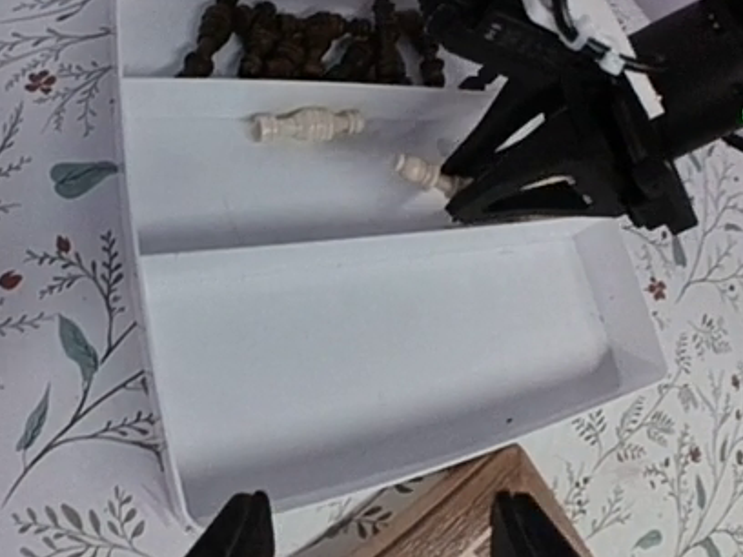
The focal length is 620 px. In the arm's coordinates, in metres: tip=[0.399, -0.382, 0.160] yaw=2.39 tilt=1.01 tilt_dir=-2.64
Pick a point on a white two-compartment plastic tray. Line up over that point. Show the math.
White two-compartment plastic tray: pixel (346, 343)
Where the gripper would land: (205, 509)
Error right in the picture ≈ 0.059 m
Error up in the picture ≈ 0.077 m
Picture right, in the arm's axes = (cos(yaw), sin(yaw)) = (cos(2.39), sin(2.39)) = (-0.731, 0.683)
Picture up, in the arm's axes = (-sin(yaw), cos(yaw)) = (-0.683, -0.731)
Move = error right × picture right + error up × picture up = 0.059 × (-0.731, 0.683) + 0.077 × (-0.683, -0.731) = (-0.096, -0.016) m
New position = tip + move = (0.399, -0.382) + (-0.096, -0.016) = (0.303, -0.398) m
Length of the move = √((-0.096)² + (-0.016)²) = 0.097 m
Lined up before moving (within 0.02 m)? 0.097 ≥ 0.02, so no
